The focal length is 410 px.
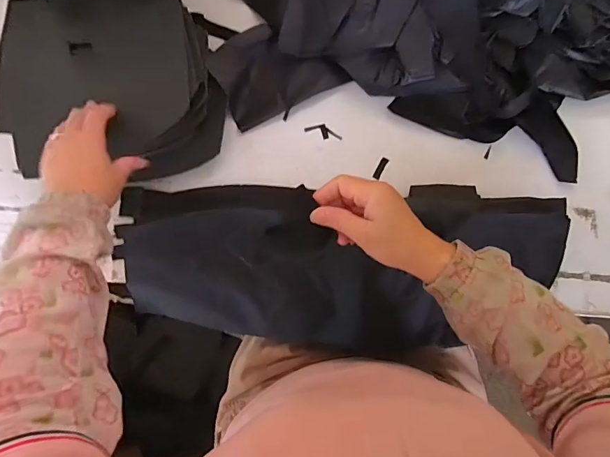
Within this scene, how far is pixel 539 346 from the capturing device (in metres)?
0.328

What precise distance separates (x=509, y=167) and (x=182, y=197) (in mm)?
455

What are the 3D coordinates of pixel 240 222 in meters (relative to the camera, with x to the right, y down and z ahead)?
(-0.083, -0.006, 0.561)

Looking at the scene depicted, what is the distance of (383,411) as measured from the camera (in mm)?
335

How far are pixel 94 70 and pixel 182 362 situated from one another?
2.586 feet

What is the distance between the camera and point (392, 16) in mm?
540

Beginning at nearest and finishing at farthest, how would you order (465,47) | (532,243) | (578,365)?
(578,365), (532,243), (465,47)

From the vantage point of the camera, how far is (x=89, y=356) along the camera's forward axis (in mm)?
379

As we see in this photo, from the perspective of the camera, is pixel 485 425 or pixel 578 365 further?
pixel 578 365

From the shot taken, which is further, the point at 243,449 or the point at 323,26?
the point at 323,26

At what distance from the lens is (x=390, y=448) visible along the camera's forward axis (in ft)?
0.931

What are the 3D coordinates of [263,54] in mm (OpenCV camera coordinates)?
(-55, -243, 605)

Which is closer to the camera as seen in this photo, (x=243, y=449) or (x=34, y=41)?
(x=243, y=449)

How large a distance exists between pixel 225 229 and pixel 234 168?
0.089 metres

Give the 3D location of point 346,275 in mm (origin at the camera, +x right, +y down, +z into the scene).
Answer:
(57, 64, 531)

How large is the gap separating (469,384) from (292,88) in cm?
49.6

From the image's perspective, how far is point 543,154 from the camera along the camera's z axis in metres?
0.548

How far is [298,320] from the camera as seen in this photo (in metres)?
0.554

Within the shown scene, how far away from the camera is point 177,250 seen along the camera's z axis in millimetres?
589

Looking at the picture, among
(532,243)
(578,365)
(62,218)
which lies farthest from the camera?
(532,243)

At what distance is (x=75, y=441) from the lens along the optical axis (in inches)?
11.50

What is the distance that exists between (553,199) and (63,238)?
0.564 m

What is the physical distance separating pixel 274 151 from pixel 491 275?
36.2cm
